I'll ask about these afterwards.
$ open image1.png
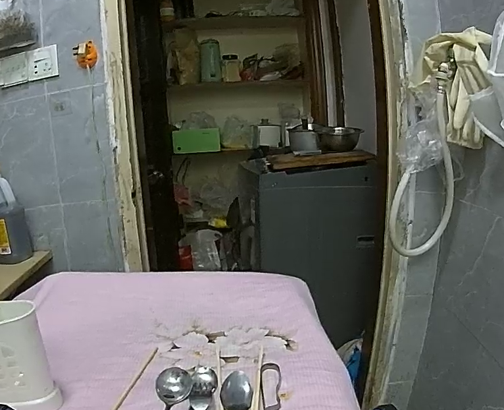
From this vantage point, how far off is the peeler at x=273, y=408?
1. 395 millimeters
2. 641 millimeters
1.
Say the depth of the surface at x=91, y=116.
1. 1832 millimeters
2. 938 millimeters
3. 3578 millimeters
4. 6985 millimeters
2.
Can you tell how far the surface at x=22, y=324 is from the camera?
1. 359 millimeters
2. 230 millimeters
1.
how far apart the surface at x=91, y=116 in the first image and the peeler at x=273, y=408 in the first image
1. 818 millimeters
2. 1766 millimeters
1.
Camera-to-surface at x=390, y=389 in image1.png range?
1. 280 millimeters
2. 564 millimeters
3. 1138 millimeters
3.
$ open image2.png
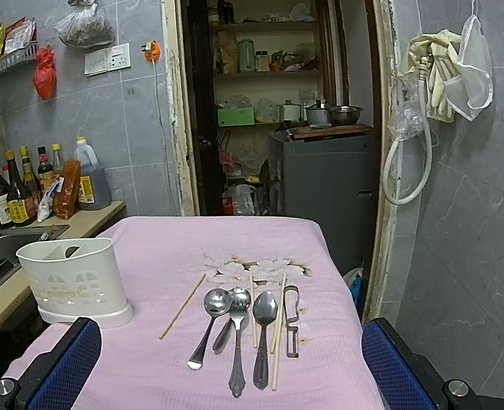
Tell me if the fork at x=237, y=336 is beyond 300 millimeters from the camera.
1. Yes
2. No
1.
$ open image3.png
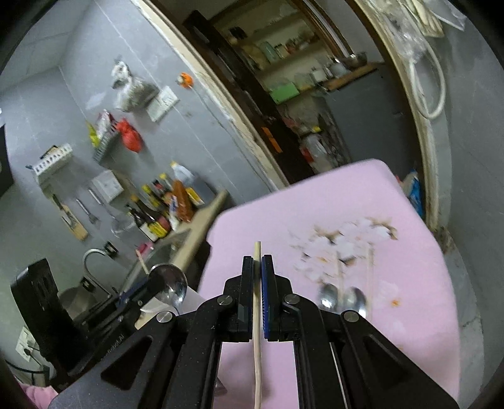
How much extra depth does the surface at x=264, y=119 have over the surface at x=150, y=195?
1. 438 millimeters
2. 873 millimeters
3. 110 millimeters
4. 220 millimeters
1.
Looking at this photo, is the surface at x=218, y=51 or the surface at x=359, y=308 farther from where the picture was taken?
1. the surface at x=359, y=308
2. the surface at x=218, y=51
2.
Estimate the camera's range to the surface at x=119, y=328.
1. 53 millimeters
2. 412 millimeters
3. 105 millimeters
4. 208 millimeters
3.
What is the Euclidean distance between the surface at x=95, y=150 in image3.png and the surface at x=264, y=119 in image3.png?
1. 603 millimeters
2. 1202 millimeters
2.
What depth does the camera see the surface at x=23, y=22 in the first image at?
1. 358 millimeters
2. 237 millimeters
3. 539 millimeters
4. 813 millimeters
4.
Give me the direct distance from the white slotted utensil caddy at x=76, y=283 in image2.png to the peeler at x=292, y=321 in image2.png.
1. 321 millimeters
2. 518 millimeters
1.
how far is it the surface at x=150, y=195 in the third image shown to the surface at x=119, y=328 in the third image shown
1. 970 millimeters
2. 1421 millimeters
1.
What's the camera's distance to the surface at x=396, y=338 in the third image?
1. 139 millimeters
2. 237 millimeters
1.
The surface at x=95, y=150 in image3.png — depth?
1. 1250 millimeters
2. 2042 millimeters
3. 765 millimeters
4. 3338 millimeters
3.
